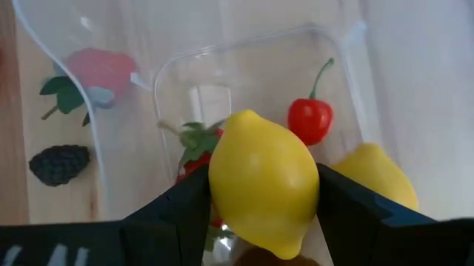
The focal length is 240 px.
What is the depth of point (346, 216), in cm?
7.5
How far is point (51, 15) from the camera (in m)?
0.151
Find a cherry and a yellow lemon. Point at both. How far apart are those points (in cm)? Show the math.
Cherry: pixel (309, 121), depth ~ 11.9 cm
Yellow lemon: pixel (264, 183), depth ~ 8.0 cm
Difference in the image plane ~ 3.5 cm
Depth difference = 11.9 - 8.0 = 3.9 cm
Straight-line distance = sqrt(difference in the image plane**2 + depth difference**2) = sqrt(3.5**2 + 3.9**2) = 5.2 cm
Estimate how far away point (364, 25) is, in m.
0.139
